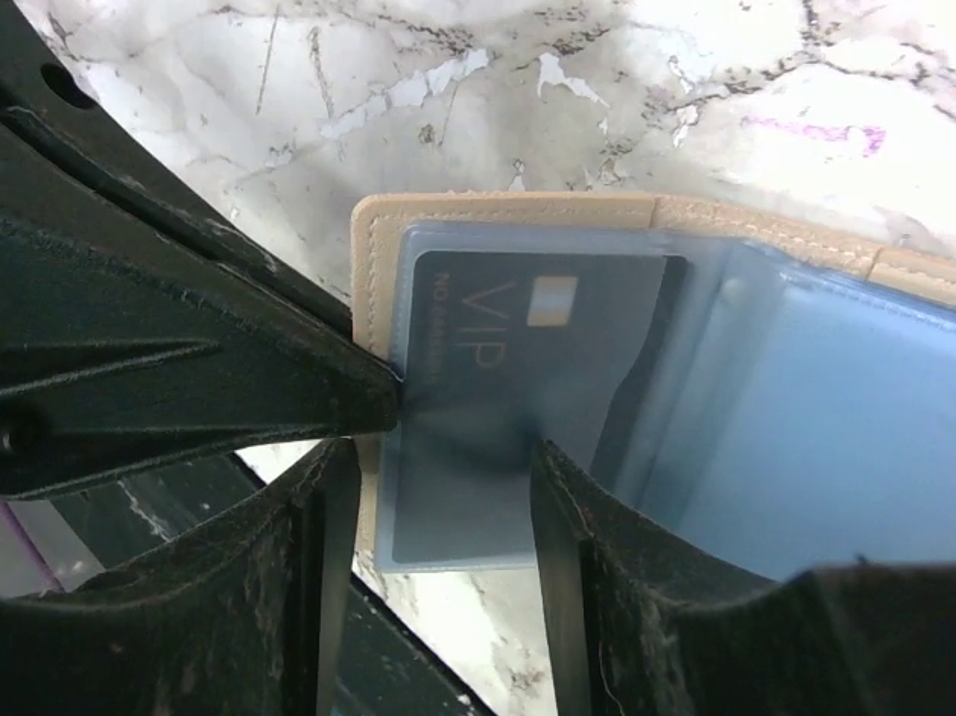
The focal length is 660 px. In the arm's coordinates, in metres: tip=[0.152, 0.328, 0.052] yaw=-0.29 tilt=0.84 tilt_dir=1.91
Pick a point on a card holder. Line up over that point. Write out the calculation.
Card holder: pixel (882, 409)
Going straight down, the gripper lands at: (442, 451)
Error right in the image ~ 0.083 m
Error up in the image ~ 0.016 m
Image right, in the arm's axes = (cos(yaw), sin(yaw)) = (cos(-0.29), sin(-0.29)) = (0.958, -0.286)
Image up, in the arm's axes = (-sin(yaw), cos(yaw)) = (0.286, 0.958)
Move = error right * image right + error up * image up = 0.083 * (0.958, -0.286) + 0.016 * (0.286, 0.958) = (0.084, -0.008) m
Target = tip + move = (0.152, 0.328) + (0.084, -0.008) = (0.236, 0.320) m
Length of the move = sqrt(0.084**2 + (-0.008)**2) = 0.084 m
Lined up before moving (within 0.02 m)? 0.084 >= 0.02, so no
